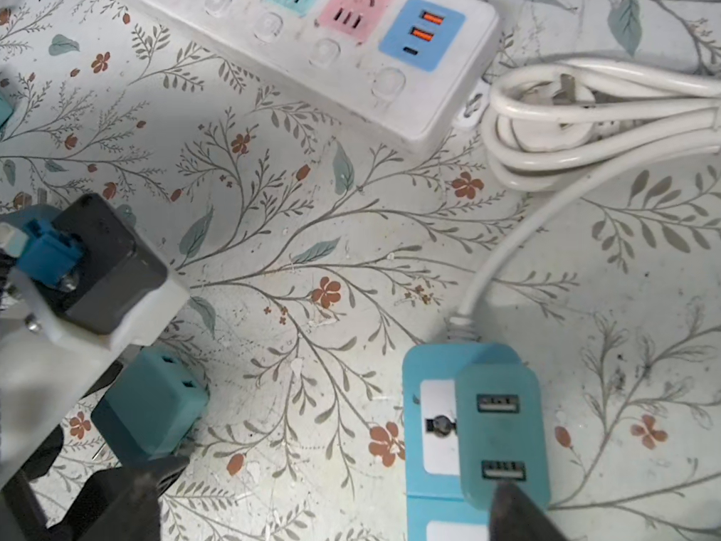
To tow the paler adapter near (500, 433) further from the centre of the photo, which side of it should the rope be tied to, left or right? right
To get the paler adapter near (500, 433) sliding toward the white strip near (287, 4), which side of it do I hit, right or left, camera view? right
Taking image rows numbered from the bottom, is the row of the white strip near (287, 4) minus the row of the paler adapter near (500, 433) positive or negative? positive
